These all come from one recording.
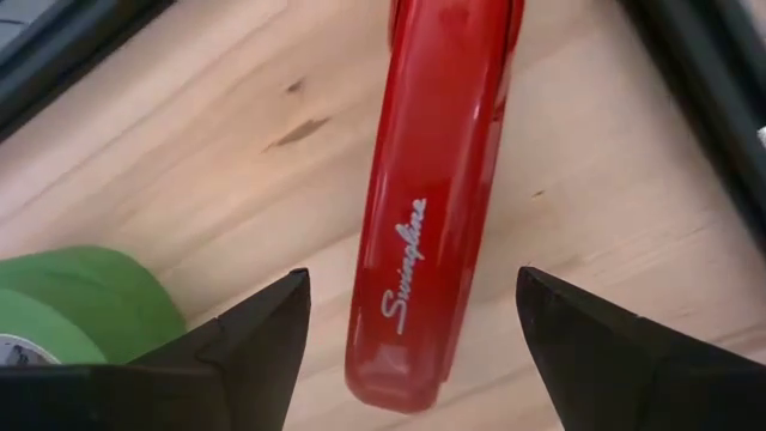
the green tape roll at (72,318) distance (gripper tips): 14.4 centimetres
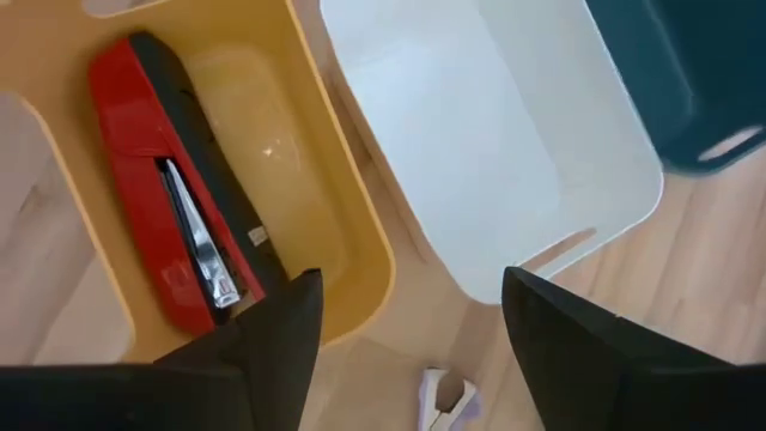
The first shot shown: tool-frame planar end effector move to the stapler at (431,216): 0.3 centimetres right; 2.1 centimetres up
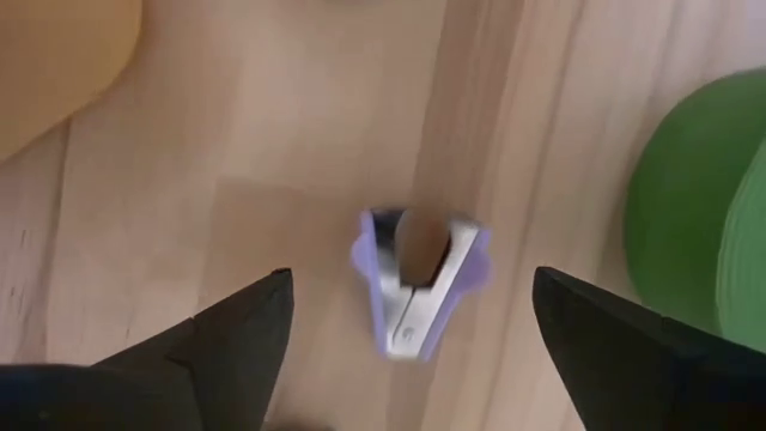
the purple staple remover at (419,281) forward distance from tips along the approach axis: 3.2 centimetres
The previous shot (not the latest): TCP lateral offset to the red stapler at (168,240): 13.2 centimetres left
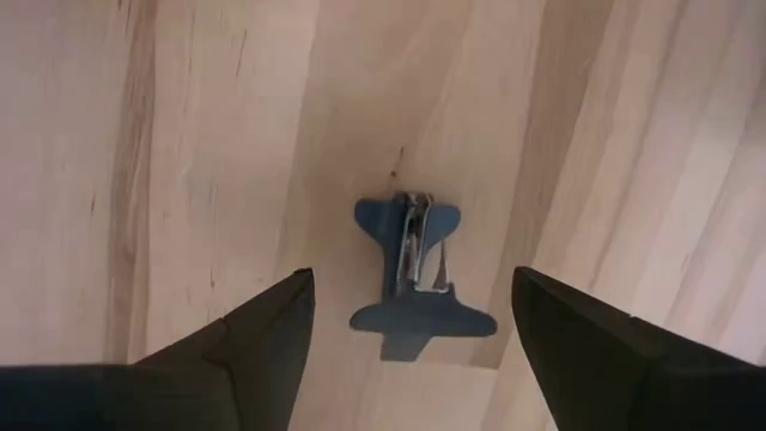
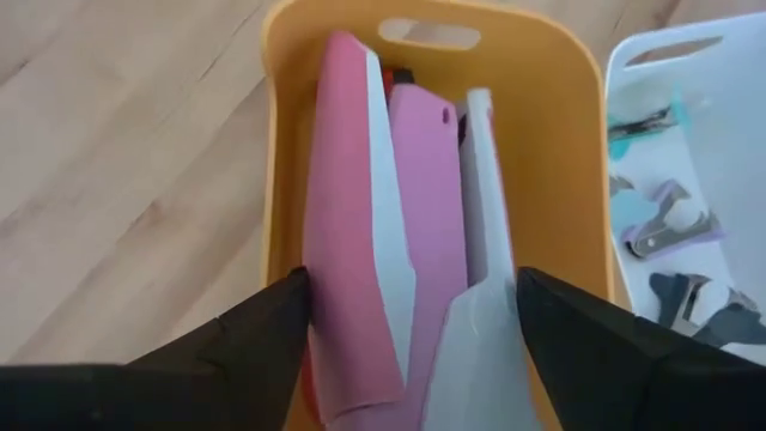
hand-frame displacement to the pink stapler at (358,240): 1.6 centimetres left; 1.5 centimetres up; 0.4 centimetres back
